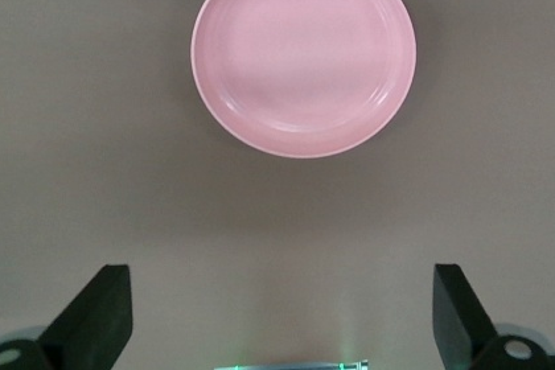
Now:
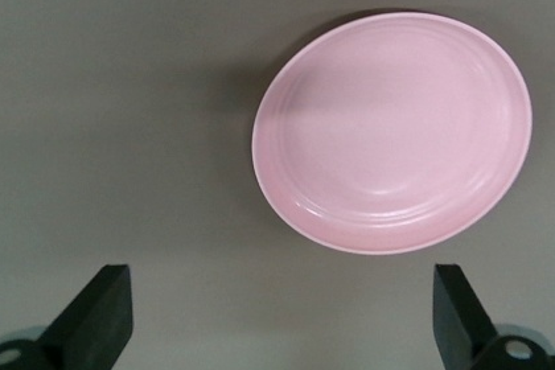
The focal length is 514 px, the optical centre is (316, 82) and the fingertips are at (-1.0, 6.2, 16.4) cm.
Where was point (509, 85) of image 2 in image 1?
[392, 5]
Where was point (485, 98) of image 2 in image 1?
[377, 20]
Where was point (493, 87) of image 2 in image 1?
[381, 10]
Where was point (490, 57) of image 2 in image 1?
out of view
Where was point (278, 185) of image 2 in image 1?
[220, 101]
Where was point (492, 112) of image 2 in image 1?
[385, 32]
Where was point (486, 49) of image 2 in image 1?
out of view
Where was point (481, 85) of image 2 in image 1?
[372, 8]
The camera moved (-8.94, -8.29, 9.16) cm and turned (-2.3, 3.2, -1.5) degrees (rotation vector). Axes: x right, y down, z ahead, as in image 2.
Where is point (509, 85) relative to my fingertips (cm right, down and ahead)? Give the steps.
Same point in image 1: (392, 5)
Lens distortion: small
Corrected for the turn = (392, 5) rotated by (2.3, -3.2, 1.5) degrees = (366, -14)
Disparity in x = 366 − 509 = -143 px
Pixels from centre = 366 − 316 = 50 px
Depth = (focal length × move right − pixels from centre × move ahead) / disparity = (514 × (-8.94) − 50 × 9.16) / (-143) = (-4595.16 − 458) / (-143) = -5053.16 / (-143) = 35.3 cm
Right of the camera = (x − centre x) × depth / focal length = (509 − 316) × 35.3 / 514 = 13.3 cm
Down from the camera = (y − centre y) × depth / focal length = (85 − 82) × 35.3 / 514 = 0.2 cm
Offset = (right, down, depth) − fingertips = (13.3, 0.2, 35.3) − (-1.0, 6.2, 16.4) = (14.3, -6.0, 18.9) cm
Would the fingertips close on that exact spot? no
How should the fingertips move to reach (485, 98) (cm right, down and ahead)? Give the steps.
Same point in image 1: (377, 20)
Lens distortion: small
Corrected for the turn = (377, 20) rotated by (2.3, -3.2, 1.5) degrees = (350, 1)
Disparity in x = 350 − 485 = -135 px
Pixels from centre = 350 − 316 = 34 px
Depth = (focal length × move right − pixels from centre × move ahead) / disparity = (514 × (-8.94) − 34 × 9.16) / (-135) = (-4595.16 − 311.44) / (-135) = -4906.6 / (-135) = 36.3 cm
Right of the camera = (x − centre x) × depth / focal length = (485 − 316) × 36.3 / 514 = 11.9 cm
Down from the camera = (y − centre y) × depth / focal length = (98 − 82) × 36.3 / 514 = 1.1 cm
Offset = (right, down, depth) − fingertips = (11.9, 1.1, 36.3) − (-1.0, 6.2, 16.4) = (12.9, -5.1, 19.9) cm
Would the fingertips close on that exact spot? no
